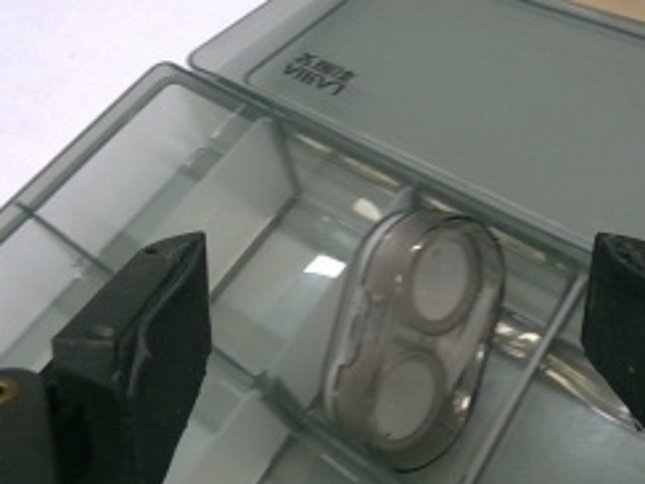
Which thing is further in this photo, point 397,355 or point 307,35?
point 307,35

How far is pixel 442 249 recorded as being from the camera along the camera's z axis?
0.441 ft

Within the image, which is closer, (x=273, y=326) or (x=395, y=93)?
(x=273, y=326)

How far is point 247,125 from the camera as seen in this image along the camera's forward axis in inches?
7.75

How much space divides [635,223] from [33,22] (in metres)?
0.28

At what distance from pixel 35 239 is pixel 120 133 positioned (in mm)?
41

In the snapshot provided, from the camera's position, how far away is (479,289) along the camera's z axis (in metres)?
0.14

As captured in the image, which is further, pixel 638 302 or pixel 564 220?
pixel 564 220

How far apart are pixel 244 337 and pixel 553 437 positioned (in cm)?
9.4

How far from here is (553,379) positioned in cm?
16.0

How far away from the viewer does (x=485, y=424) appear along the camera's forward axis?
0.16m

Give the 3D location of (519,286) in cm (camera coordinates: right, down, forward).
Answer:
(6.1, 1.4, 17.4)

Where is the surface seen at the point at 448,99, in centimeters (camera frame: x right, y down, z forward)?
(4.5, -5.1, 20.4)

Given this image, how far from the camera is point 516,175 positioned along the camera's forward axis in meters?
0.18

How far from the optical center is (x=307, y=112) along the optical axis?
19.9 centimetres

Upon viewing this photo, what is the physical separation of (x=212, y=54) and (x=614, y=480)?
18.6cm

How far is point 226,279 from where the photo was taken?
192 millimetres

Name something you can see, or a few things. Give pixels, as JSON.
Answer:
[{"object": "small clear oval case", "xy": [416, 334]}]
